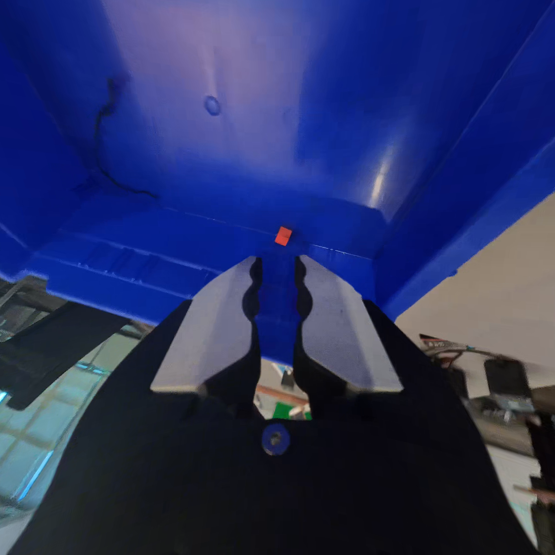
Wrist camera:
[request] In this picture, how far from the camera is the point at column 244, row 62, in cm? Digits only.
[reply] 11.3
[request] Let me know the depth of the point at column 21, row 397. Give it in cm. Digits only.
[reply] 54.5
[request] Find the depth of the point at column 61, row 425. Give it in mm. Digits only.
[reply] 4109
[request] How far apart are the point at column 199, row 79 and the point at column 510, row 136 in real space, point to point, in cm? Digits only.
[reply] 14.4
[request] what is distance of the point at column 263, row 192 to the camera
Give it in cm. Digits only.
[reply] 17.2
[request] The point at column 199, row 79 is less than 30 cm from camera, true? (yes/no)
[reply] Yes
